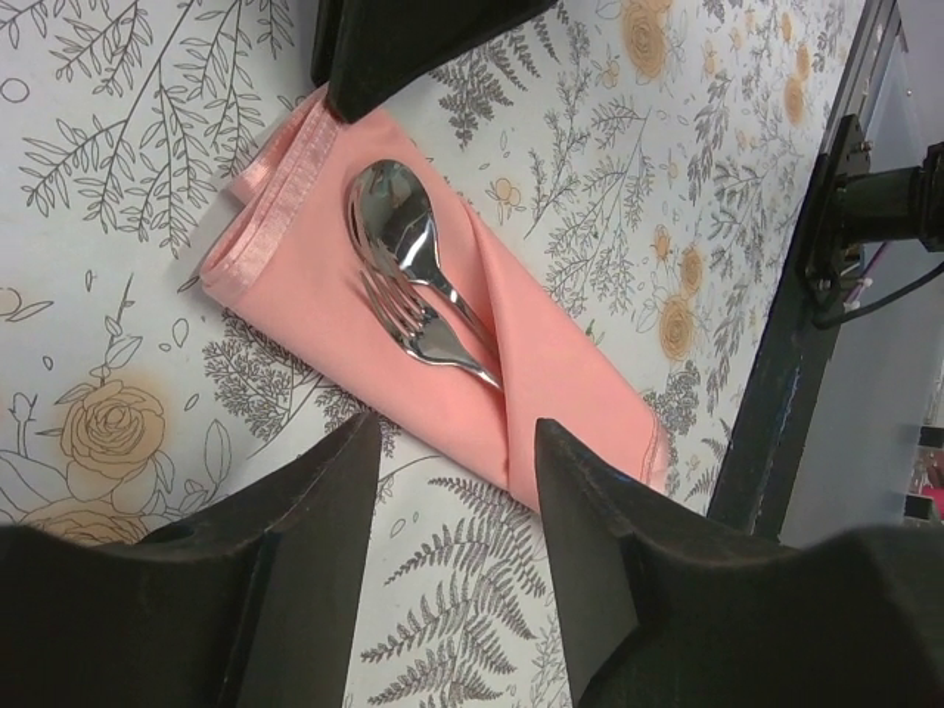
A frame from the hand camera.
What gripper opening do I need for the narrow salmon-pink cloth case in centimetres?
8.3 centimeters

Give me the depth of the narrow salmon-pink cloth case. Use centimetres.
18.0 centimeters

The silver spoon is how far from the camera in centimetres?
20.7 centimeters

